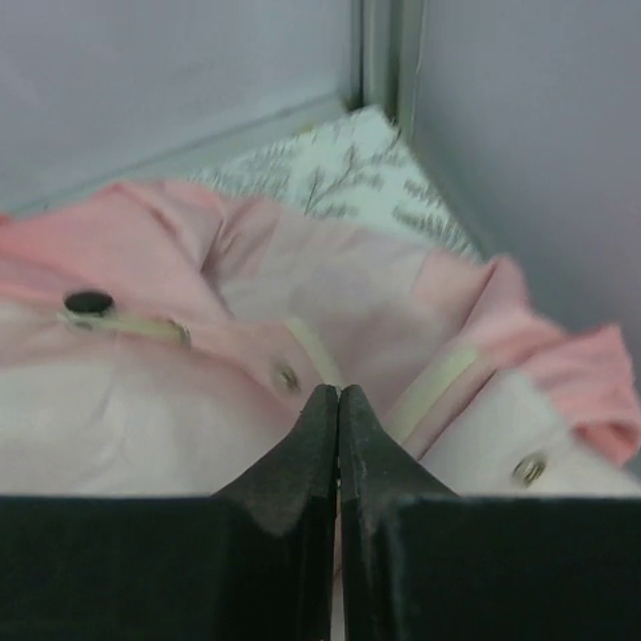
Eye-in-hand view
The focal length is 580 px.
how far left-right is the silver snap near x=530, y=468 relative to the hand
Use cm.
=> To be in line with the silver snap near x=530, y=468, the fingertips should slide 5.5 cm to the right.
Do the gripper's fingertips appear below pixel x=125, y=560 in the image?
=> No.
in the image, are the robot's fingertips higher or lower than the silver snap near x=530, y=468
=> In the image, the robot's fingertips appear higher than the silver snap near x=530, y=468.
